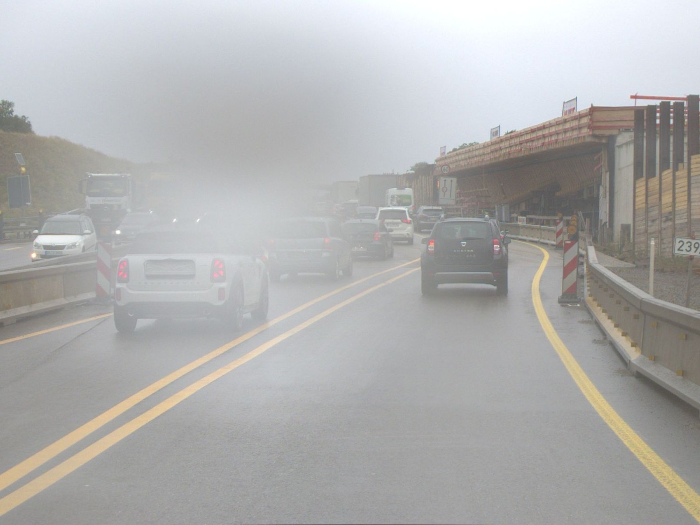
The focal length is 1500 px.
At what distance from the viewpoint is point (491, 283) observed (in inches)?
1223

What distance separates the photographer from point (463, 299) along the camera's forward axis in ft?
95.5

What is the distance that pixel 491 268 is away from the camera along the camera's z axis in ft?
96.0

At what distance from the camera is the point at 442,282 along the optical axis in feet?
99.5

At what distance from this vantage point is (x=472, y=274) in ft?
99.0

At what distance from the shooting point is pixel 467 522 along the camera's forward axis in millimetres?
7923

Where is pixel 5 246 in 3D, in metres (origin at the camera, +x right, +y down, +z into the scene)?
(-4.70, -0.22, 20.41)

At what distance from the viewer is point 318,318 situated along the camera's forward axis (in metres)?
23.9

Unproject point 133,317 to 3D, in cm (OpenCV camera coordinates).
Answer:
(-297, 75, 2059)

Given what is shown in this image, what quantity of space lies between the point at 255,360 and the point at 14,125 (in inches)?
208

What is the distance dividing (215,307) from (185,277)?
0.59m

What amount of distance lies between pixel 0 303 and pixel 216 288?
291cm

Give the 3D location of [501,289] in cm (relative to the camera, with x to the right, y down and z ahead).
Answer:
(295, 52, 2910)

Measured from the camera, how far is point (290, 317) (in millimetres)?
24531

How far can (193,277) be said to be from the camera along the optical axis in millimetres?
20663

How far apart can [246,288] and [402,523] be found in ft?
42.8
